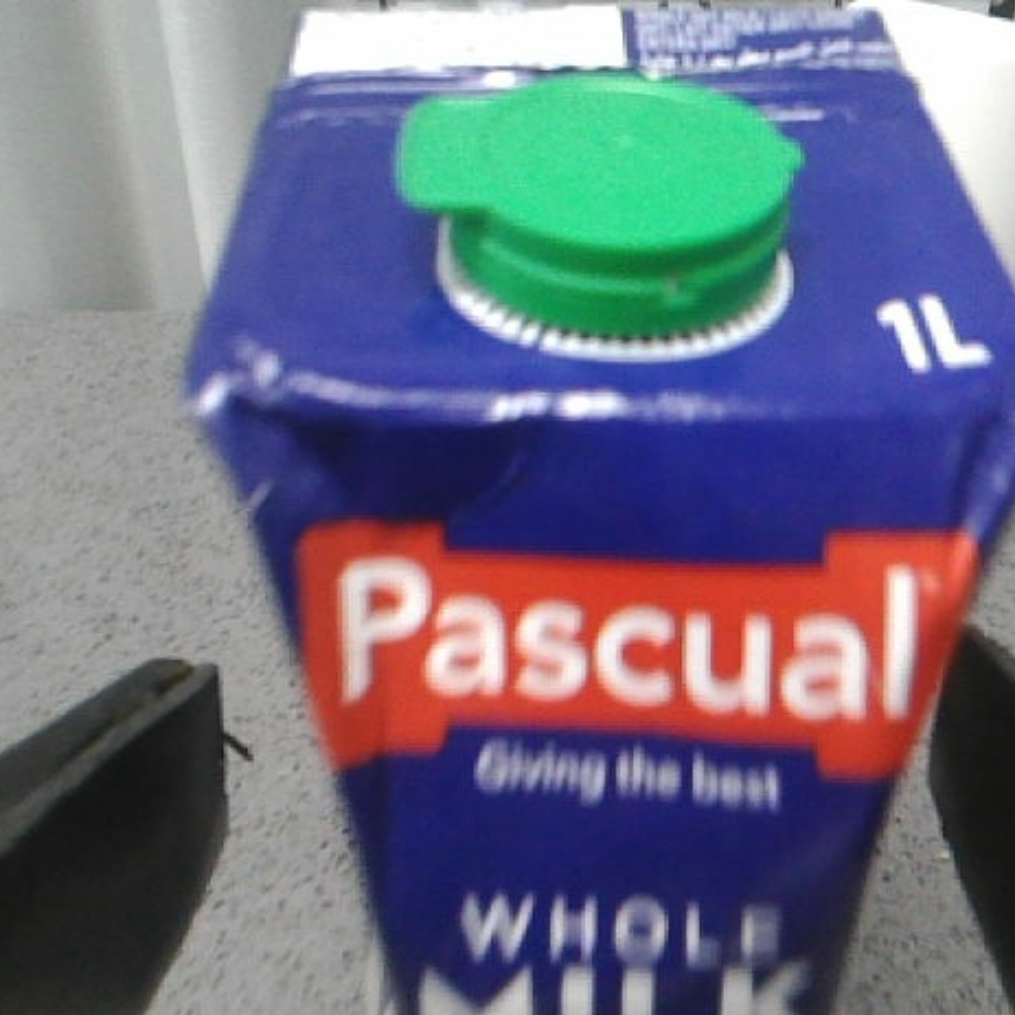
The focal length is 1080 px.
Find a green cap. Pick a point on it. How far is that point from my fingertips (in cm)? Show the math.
Where the fingertips would meet: at (578, 789), depth ~ 11.6 cm
Green cap: at (612, 202), depth ~ 8.2 cm
Ahead = object depth - fingertip depth = 8.2 - 11.6 = -3.4 cm
Right of the fingertips ~ 0.3 cm
Down from the fingertips ~ -5.4 cm
Straight-line distance = sqrt(ahead**2 + right**2 + down**2) = sqrt((-3.4)**2 + 0.3**2 + (-5.4)**2) = 6.4 cm
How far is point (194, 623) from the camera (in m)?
0.346
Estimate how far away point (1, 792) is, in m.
0.084
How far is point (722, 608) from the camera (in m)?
0.080
